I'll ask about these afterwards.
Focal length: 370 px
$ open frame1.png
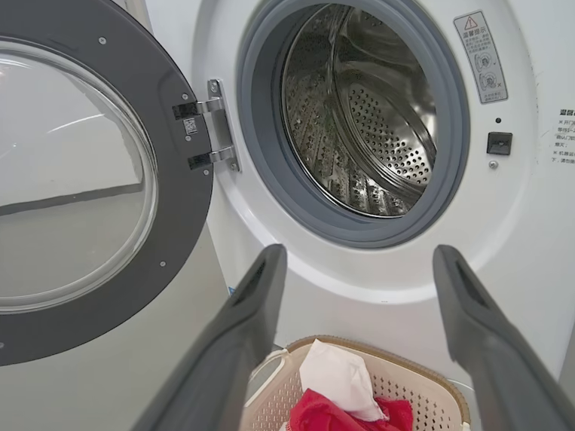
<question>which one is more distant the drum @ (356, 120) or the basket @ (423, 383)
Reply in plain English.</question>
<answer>The drum is more distant.</answer>
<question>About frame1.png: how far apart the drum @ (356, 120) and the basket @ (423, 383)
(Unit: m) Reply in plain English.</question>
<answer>That's roughly 0.605 m.</answer>
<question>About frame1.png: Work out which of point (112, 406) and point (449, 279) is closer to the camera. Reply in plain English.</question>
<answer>Point (449, 279) is nearer.</answer>
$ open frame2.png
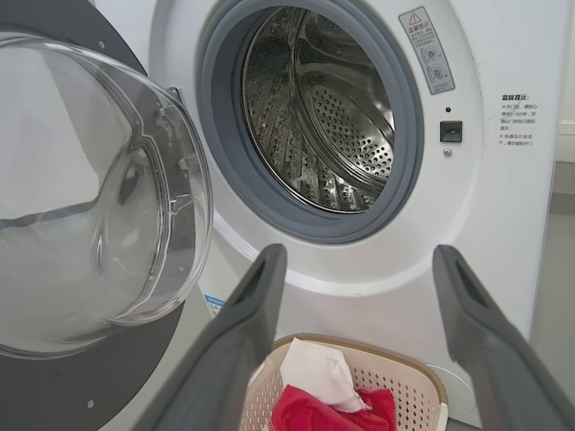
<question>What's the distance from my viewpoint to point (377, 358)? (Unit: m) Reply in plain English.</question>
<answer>Around 0.556 m.</answer>
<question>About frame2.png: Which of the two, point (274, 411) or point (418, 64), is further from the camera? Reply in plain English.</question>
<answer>The more distant is point (274, 411).</answer>
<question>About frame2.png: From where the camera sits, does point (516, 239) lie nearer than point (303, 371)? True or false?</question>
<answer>True</answer>
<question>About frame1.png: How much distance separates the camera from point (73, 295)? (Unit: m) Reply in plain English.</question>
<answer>Its depth is about 0.549 m.</answer>
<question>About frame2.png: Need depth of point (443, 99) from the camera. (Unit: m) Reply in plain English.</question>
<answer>Approximately 0.369 m.</answer>
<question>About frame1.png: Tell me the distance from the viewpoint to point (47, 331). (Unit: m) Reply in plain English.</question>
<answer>The camera is 0.542 m from point (47, 331).</answer>
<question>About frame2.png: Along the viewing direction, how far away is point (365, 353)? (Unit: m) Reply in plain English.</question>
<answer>About 0.567 m.</answer>
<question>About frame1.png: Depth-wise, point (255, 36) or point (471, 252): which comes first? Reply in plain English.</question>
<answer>Pretty sure it's point (471, 252).</answer>
